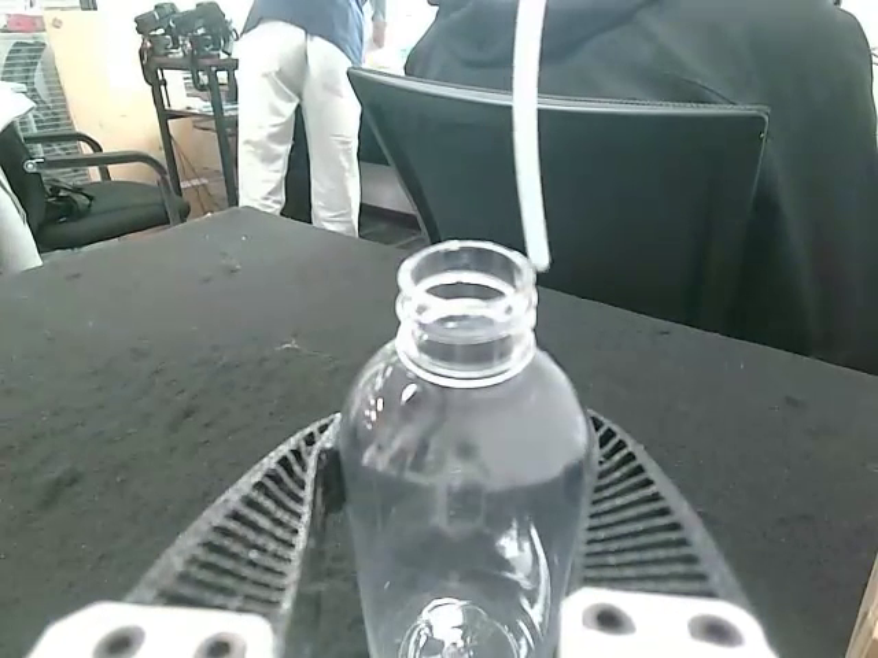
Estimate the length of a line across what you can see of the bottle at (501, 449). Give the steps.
Physical size ≈ 4.7 cm
Edges: (339, 449), (594, 449)
Size in the image = 594 - 339 = 255 px
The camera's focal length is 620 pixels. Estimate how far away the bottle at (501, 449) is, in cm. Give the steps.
Distance from the camera = focal length · physical size / size in the image = 620 · 4.7 / 255 = 11.4 cm
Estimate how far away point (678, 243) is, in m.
0.735
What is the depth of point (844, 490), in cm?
32.5
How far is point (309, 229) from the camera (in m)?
0.741
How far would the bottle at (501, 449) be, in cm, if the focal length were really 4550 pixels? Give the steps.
Distance from the camera = focal length · physical size / size in the image = 4550 · 4.7 / 255 = 83.9 cm
